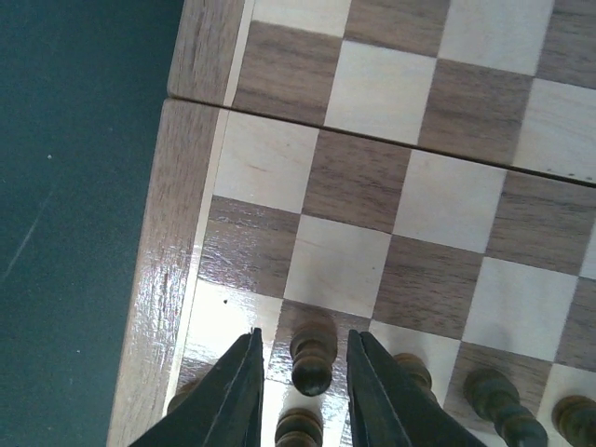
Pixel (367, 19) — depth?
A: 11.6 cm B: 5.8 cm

A

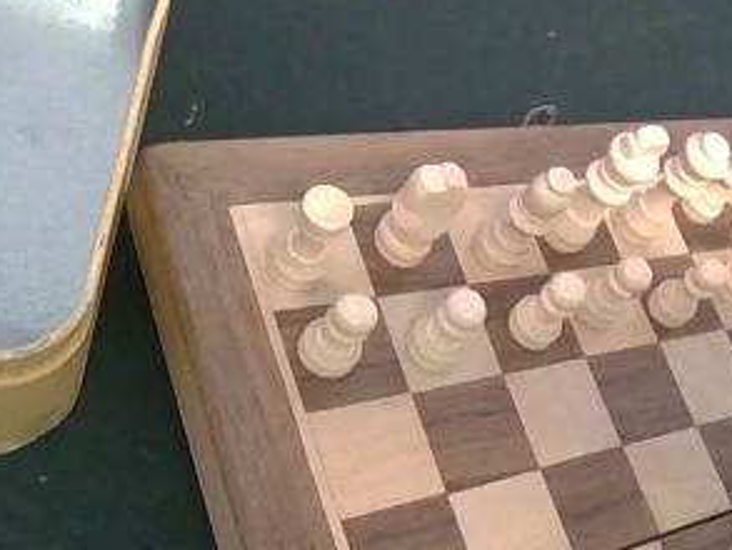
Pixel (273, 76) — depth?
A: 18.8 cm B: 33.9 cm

B

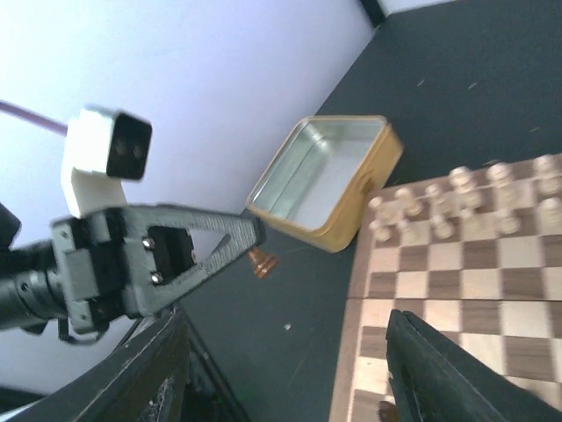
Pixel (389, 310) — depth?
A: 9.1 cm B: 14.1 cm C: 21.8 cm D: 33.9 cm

D

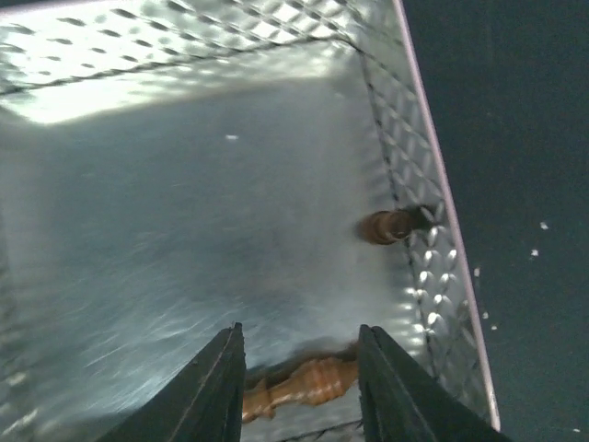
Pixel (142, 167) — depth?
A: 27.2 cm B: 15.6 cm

B

